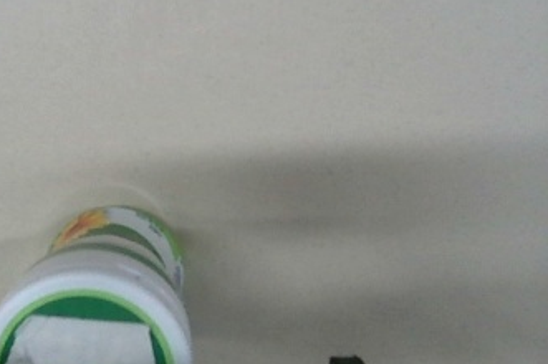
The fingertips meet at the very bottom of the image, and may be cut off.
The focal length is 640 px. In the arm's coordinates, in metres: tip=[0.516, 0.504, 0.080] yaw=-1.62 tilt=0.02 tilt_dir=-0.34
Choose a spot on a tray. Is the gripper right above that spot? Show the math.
Tray: at (393, 75)
Where the gripper would land: (145, 355)
Error right in the image: about 0.088 m
Error up in the image: about 0.068 m
Image right, in the arm's axes = (cos(yaw), sin(yaw)) = (cos(-1.62), sin(-1.62)) = (-0.049, -0.999)
Image up, in the arm's axes = (-sin(yaw), cos(yaw)) = (0.999, -0.049)
Move = error right * image right + error up * image up = 0.088 * (-0.049, -0.999) + 0.068 * (0.999, -0.049) = (0.064, -0.091) m
Target = tip + move = (0.516, 0.504) + (0.064, -0.091) = (0.580, 0.413) m
Length of the move = sqrt(0.064^2 + (-0.091)^2) = 0.111 m
Lined up (within 0.02 m)? 0.111 >= 0.02, so no
